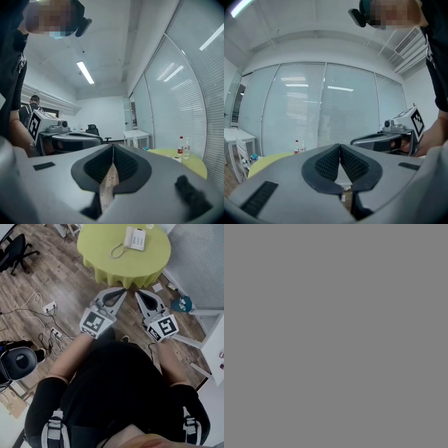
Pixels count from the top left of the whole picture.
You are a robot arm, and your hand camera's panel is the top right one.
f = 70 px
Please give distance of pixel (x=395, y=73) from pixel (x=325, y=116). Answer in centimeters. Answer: 235.6 centimeters.
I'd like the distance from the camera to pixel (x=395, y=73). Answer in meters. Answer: 1.411 meters.
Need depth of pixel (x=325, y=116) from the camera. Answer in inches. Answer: 40.2 inches.
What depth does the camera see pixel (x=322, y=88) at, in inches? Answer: 43.0 inches.
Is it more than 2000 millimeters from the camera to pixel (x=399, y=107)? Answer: No.
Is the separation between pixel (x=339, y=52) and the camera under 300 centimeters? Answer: Yes.
